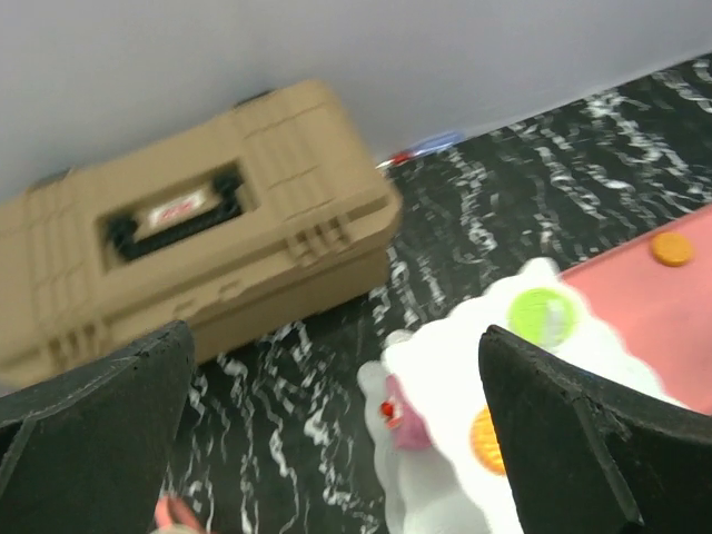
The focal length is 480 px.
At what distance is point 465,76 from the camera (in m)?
0.717

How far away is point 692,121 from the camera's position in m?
0.756

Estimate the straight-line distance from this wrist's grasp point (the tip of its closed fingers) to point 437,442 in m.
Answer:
0.205

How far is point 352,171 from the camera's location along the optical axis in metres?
0.501

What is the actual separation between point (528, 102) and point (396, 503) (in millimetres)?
641

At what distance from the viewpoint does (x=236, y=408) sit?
60.9cm

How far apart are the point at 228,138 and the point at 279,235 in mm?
150

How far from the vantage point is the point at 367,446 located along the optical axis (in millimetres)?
570

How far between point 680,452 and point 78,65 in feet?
2.033

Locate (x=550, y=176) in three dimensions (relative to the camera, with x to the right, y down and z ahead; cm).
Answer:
(29.3, -13.7, 73.6)

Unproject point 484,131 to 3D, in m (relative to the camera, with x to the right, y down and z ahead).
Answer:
(0.209, -0.221, 0.793)

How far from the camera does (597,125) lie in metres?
0.775

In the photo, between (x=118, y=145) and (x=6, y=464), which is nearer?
(x=6, y=464)

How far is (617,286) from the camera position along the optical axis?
0.632m

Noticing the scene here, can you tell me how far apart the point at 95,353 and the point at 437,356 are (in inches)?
13.29

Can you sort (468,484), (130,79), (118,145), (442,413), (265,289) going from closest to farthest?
(468,484) < (442,413) < (265,289) < (130,79) < (118,145)

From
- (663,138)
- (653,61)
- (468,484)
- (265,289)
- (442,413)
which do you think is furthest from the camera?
(653,61)

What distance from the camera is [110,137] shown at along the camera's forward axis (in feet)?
1.949

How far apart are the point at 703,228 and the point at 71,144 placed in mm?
830

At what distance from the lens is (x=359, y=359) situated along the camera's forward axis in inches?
24.58

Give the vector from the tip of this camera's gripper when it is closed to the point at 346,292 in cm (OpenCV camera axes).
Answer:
(-0.6, 1.4, 48.1)

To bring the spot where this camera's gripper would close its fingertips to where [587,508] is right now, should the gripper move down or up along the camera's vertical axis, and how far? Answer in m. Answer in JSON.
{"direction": "down", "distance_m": 0.023}

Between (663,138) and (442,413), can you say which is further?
(663,138)

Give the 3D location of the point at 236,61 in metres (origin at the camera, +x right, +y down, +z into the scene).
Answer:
(-0.147, -0.250, 0.583)

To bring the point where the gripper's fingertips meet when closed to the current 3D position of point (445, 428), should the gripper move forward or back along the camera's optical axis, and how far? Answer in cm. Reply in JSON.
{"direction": "forward", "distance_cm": 17.3}

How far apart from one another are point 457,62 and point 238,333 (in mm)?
487

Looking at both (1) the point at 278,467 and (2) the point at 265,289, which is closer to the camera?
(2) the point at 265,289
